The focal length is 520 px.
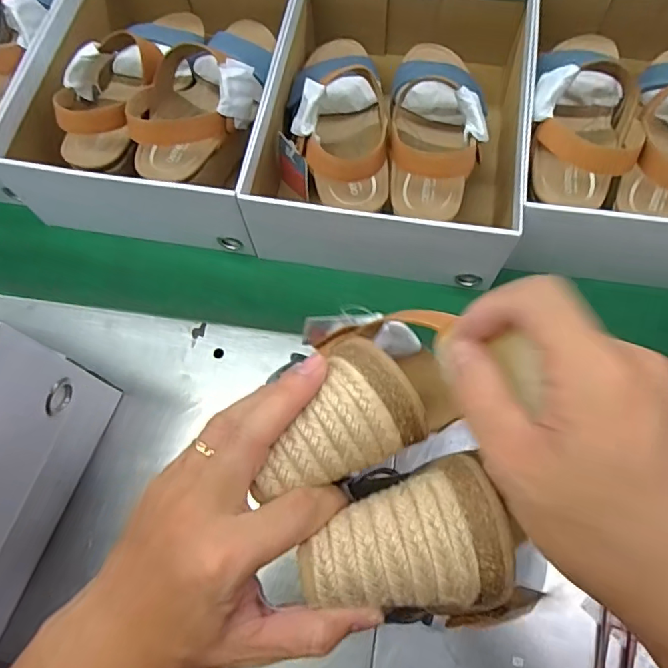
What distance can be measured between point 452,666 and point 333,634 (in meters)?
0.233

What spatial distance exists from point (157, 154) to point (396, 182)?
0.730 feet

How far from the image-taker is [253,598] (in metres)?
0.223

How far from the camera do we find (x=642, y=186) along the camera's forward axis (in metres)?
0.445

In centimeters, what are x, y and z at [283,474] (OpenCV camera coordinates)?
(-2.2, 6.1, 22.9)

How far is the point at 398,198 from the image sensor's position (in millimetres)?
448

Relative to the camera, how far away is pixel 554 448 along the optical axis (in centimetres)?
17.6

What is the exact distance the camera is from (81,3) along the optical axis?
0.538 meters

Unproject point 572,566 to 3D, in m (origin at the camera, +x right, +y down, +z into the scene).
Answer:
(0.079, 0.077, 0.177)

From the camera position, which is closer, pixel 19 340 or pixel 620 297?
pixel 19 340

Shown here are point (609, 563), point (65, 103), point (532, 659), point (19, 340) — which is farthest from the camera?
point (65, 103)

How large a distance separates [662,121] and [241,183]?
1.393 feet

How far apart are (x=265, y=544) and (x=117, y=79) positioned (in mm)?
548

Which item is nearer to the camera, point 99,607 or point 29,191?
point 99,607

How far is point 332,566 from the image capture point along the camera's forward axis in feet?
0.705

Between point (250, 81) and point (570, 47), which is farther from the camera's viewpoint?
point (570, 47)

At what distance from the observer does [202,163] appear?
48.0 centimetres

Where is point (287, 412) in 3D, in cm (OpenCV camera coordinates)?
(-2.0, 3.4, 22.6)

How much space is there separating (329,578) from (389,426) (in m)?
0.066

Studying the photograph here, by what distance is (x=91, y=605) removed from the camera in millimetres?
228

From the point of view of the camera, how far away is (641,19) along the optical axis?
0.547 m

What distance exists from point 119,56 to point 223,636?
0.568 metres

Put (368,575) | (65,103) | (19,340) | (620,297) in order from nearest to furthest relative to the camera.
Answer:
1. (368,575)
2. (19,340)
3. (65,103)
4. (620,297)
